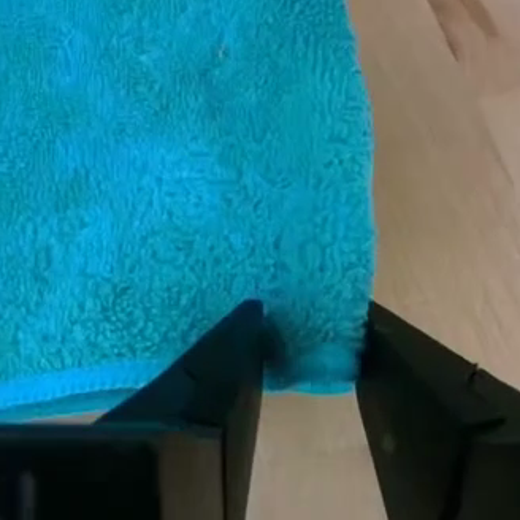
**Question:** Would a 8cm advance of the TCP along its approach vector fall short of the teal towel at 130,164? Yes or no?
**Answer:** no

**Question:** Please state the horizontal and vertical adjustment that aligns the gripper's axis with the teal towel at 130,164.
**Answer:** 1.9in to the left / 1.0in up

